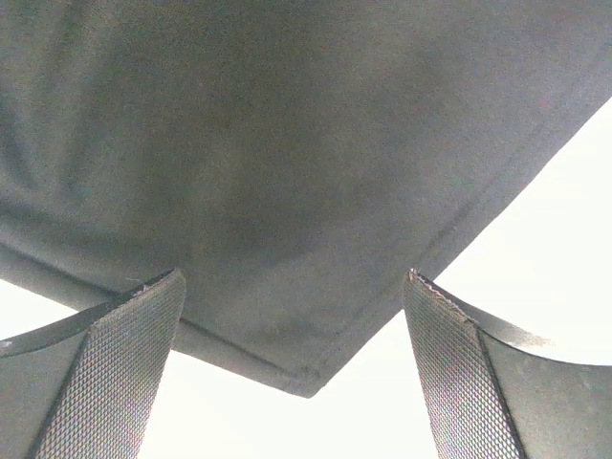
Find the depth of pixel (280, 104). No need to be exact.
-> 6 inches
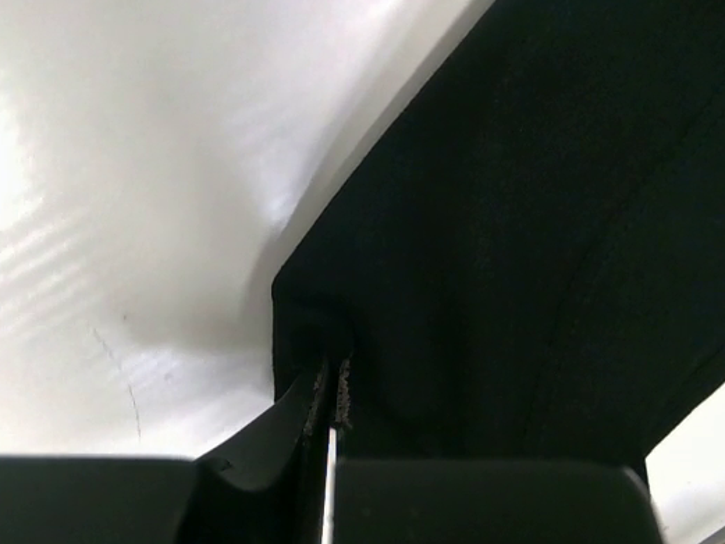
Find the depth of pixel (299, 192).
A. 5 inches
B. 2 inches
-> A
